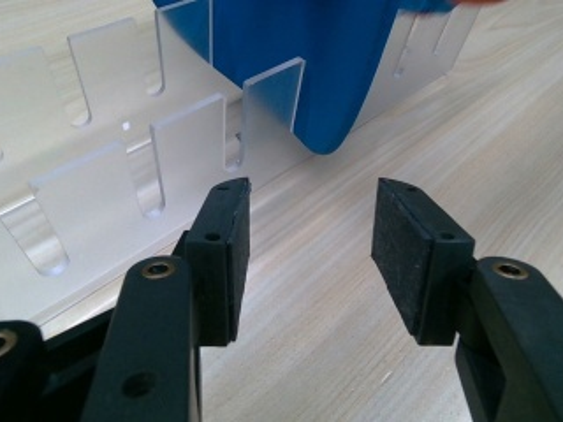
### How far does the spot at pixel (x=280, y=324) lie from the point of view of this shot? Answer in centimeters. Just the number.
15.2

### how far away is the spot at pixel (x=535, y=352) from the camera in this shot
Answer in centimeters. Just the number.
5.4

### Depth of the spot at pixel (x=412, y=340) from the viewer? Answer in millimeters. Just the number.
152

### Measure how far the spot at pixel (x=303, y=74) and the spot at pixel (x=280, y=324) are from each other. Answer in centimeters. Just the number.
10.4

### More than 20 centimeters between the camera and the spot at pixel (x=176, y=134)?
No.

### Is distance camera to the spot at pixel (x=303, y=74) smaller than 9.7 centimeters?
No.

